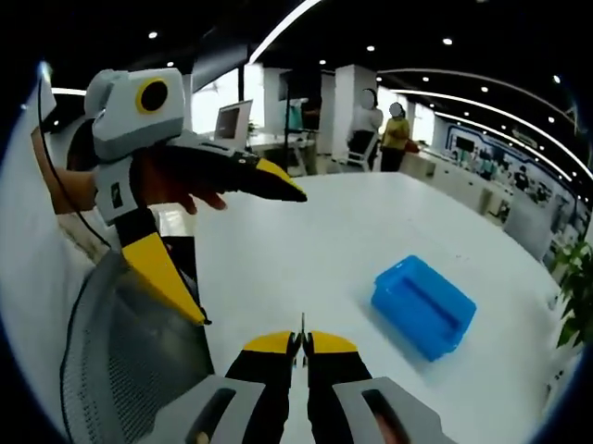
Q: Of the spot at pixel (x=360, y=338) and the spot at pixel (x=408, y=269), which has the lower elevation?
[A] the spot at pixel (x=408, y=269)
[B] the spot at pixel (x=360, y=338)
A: B
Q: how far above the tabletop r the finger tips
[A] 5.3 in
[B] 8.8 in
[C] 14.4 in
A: A
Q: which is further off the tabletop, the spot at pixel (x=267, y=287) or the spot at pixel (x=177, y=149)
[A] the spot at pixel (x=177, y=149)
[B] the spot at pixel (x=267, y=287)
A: A
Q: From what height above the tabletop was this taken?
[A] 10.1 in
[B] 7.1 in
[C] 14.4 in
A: A
